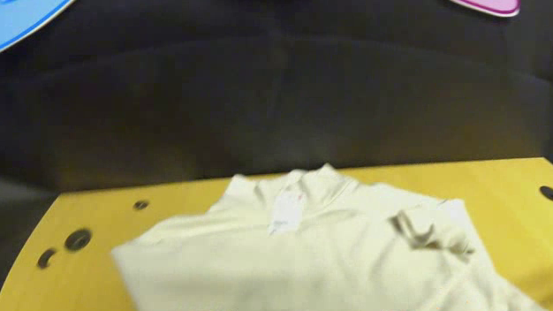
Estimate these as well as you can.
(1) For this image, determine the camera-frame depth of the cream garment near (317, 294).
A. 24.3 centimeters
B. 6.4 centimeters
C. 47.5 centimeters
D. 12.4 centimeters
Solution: A.
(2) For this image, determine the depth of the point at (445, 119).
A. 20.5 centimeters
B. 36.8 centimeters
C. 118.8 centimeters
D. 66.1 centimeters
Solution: B.
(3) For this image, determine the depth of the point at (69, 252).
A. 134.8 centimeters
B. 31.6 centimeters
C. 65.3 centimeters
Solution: B.
